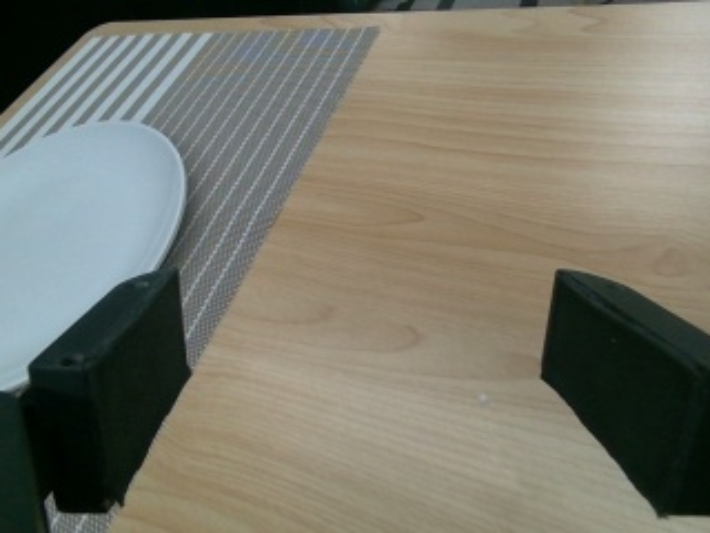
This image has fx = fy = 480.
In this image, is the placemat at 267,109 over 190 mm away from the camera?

yes

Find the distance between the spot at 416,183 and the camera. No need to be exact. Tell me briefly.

Close to 256 mm.

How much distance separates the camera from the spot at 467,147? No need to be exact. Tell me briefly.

263 mm or so.

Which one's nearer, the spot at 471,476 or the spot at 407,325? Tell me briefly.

the spot at 471,476

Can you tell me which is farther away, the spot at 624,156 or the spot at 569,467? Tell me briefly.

the spot at 624,156

